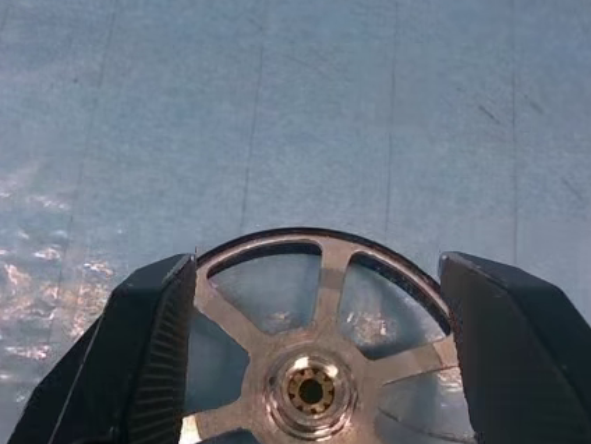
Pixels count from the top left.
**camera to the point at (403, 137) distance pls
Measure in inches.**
about 6.4 in

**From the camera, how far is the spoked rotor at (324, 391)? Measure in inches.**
about 4.6 in

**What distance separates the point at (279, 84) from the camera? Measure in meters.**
about 0.162 m

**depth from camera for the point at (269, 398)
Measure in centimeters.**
about 11.6 cm

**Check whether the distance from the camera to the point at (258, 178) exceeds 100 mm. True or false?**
true

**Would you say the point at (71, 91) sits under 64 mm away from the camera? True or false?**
false

